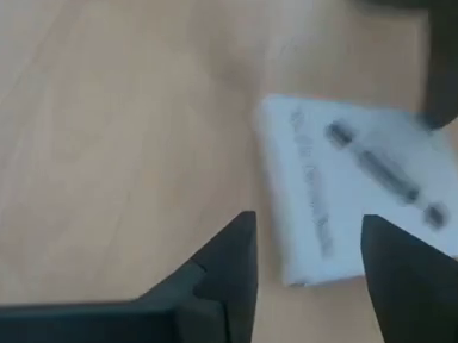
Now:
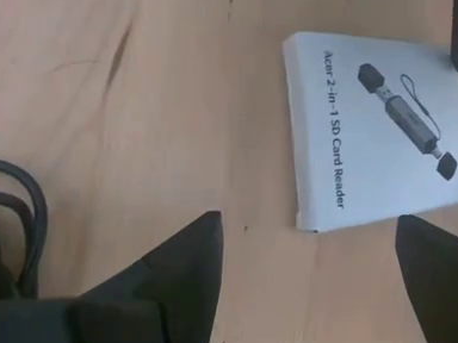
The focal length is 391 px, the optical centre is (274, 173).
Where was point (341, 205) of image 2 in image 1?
moved
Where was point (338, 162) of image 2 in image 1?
moved
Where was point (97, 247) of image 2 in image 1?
out of view
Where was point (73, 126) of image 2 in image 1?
hidden
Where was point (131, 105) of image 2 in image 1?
hidden
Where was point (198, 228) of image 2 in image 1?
on the gripper
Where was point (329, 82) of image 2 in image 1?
moved
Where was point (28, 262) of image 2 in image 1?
out of view
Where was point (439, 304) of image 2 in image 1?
on the gripper
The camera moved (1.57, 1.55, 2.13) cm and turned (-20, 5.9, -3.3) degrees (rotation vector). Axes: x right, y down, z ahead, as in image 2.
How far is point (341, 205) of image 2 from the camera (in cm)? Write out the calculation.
Same point in image 1: it moved, so can't triangulate
Depth by eye ≈ 16.4 cm
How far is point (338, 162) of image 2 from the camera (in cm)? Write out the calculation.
Same point in image 1: it moved, so can't triangulate
Depth by eye ≈ 16.4 cm
